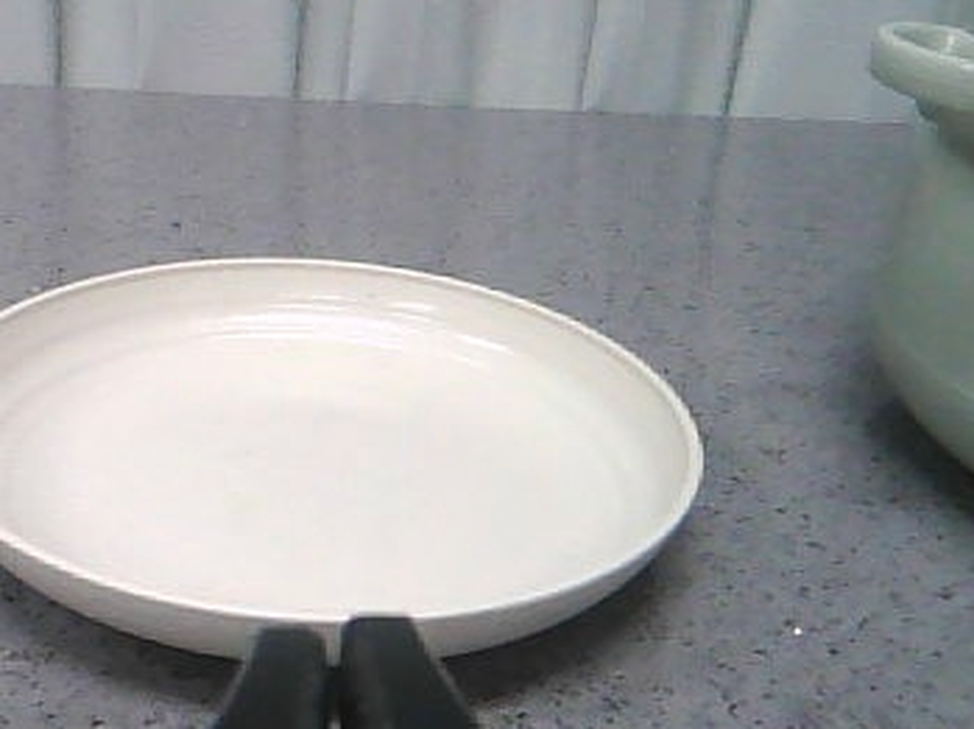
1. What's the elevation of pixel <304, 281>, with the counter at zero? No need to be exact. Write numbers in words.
One inch.
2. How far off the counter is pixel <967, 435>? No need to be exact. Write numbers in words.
One inch.
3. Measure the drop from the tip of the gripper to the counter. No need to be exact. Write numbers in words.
Four inches.
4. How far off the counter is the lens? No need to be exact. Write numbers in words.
Seven inches.
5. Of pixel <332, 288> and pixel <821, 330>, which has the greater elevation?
Pixel <332, 288>.
